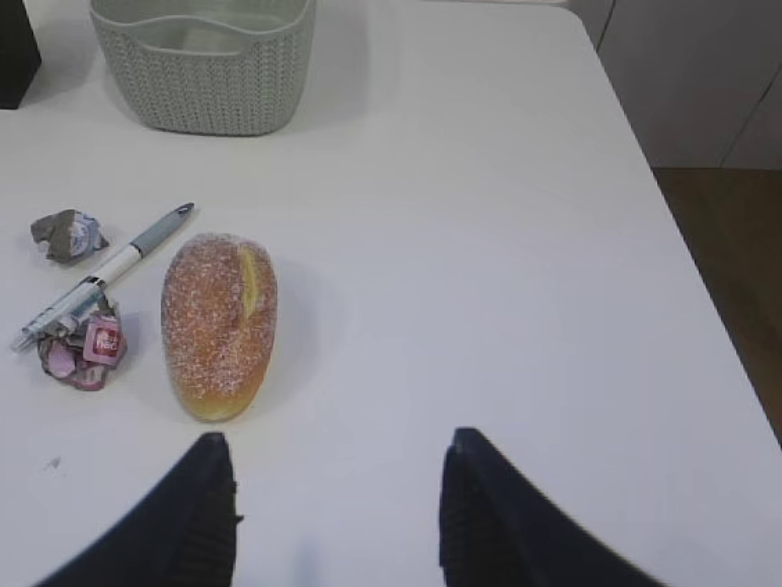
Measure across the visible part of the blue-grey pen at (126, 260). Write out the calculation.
True size ~ 14.5 cm
Opposite edges: (15, 351), (192, 208)
Apparent size = sqrt((192 - 15)**2 + (351 - 208)**2) = 228 px
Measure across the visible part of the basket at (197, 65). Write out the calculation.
True size ~ 13.9 cm
Opposite edges: (110, 67), (307, 67)
Apparent size = 307 - 110 = 197 px
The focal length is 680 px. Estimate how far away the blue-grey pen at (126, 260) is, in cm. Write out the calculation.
Depth = focal length * true size / apparent size = 680 * 14.5 / 228 = 43.2 cm
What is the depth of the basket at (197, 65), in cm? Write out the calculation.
Depth = focal length * true size / apparent size = 680 * 13.9 / 197 = 48.0 cm
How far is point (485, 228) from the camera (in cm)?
47.5
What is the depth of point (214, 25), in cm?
44.0
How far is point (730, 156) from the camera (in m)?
1.65
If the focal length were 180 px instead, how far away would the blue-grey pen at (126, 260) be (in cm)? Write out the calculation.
Depth = focal length * true size / apparent size = 180 * 14.5 / 228 = 11.4 cm
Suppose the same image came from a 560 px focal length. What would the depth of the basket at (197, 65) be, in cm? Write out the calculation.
Depth = focal length * true size / apparent size = 560 * 13.9 / 197 = 39.5 cm
